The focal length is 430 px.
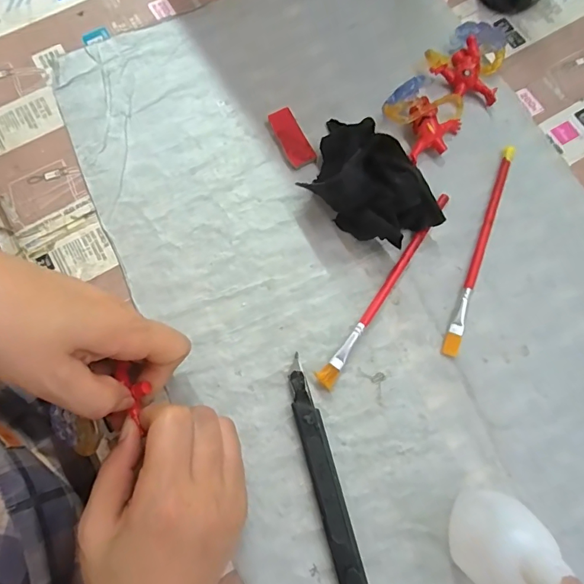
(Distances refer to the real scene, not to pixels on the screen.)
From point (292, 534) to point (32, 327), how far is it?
17.4cm

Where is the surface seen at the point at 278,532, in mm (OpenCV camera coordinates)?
(-8, 134, 242)

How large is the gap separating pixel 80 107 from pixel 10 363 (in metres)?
0.214

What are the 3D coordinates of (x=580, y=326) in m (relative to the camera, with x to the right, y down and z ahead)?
(0.183, 0.022, 0.276)

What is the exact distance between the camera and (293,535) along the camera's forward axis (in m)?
0.242

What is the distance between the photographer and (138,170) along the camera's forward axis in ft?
0.983

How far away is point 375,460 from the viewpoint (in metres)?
0.253

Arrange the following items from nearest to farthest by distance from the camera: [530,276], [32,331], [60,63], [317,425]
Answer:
[32,331] < [317,425] < [530,276] < [60,63]

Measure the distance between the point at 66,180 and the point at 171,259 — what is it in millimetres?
96

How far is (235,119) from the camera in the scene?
12.32 inches

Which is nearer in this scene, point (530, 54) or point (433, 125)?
point (433, 125)

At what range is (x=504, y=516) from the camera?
0.675 feet

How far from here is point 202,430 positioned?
0.213 m

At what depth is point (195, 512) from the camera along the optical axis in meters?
0.195

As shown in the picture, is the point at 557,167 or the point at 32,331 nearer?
the point at 32,331

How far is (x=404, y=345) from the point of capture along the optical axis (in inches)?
10.64

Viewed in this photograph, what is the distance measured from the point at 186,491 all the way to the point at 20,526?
0.163 m

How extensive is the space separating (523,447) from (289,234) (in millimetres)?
193

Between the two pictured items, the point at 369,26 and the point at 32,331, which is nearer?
the point at 32,331

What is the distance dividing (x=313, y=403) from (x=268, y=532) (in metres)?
0.074

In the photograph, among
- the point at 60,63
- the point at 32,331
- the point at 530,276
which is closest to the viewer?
the point at 32,331

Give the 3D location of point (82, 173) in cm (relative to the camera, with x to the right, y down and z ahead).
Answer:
(-14.5, -8.2, 29.8)

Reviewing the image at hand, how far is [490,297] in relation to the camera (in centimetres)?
27.9
